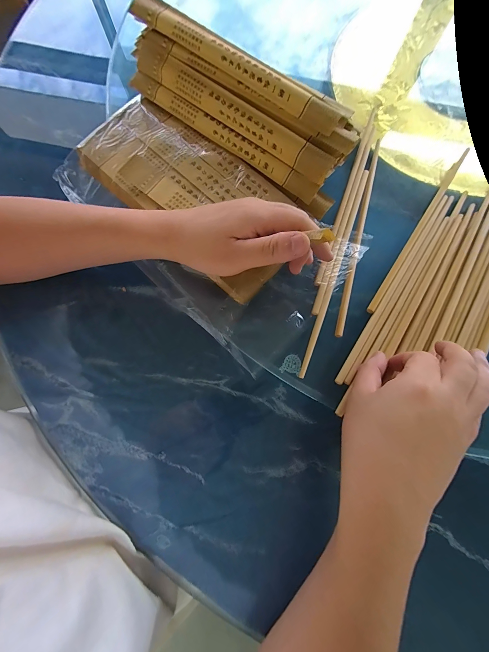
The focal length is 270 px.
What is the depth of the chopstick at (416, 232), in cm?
31.5
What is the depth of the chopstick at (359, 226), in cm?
31.1
